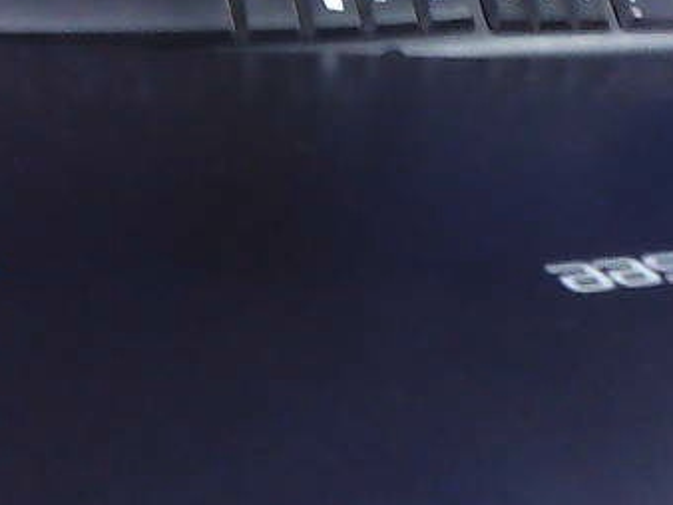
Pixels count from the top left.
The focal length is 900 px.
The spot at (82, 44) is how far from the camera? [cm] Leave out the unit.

28.8

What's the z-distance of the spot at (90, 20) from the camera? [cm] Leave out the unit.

28.7

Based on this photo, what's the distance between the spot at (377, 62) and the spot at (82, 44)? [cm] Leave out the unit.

9.5

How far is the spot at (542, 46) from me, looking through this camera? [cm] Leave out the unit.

35.1

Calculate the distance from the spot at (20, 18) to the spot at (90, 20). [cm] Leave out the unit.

2.0

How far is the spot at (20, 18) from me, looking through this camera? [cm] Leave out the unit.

28.0

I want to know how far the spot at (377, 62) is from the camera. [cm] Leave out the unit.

30.8

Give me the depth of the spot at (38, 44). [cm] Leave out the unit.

28.3

